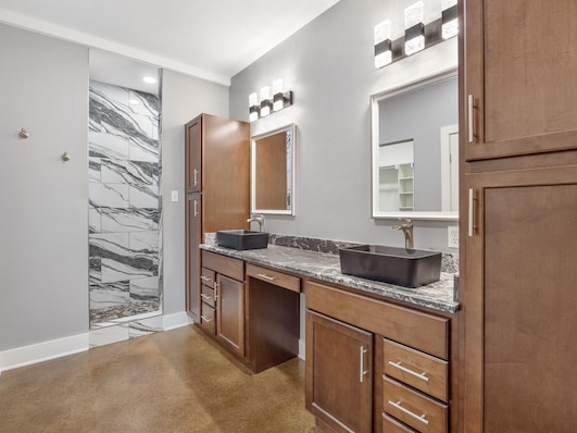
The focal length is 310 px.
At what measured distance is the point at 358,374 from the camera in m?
1.50

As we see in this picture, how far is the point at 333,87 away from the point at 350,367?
187 cm

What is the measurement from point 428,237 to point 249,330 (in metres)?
1.39

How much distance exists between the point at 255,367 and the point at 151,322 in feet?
4.43

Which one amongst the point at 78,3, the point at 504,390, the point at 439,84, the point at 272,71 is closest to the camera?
the point at 504,390

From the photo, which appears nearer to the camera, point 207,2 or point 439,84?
point 439,84

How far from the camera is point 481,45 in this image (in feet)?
3.65

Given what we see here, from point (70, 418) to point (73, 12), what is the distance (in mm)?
2841

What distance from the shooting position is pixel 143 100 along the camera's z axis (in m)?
3.79

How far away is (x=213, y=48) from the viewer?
2.91m

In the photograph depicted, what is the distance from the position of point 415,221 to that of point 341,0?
167 cm

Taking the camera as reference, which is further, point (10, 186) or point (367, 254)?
point (10, 186)

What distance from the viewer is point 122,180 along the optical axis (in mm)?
3670

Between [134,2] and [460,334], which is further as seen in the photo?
[134,2]

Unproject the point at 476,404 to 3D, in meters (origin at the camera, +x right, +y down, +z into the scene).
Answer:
(0.64, 0.64, 1.13)

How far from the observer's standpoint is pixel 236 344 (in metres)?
2.43

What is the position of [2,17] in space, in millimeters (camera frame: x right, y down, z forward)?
(-2170, -1506, 2216)

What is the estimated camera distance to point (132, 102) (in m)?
3.69

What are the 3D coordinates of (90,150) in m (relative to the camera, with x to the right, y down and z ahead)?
(-2.27, -0.75, 3.43)

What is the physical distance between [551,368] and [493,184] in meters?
0.58

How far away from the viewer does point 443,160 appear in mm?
1778

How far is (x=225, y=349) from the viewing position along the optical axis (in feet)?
8.61

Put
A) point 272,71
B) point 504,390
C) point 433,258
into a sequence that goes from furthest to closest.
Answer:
point 272,71
point 433,258
point 504,390
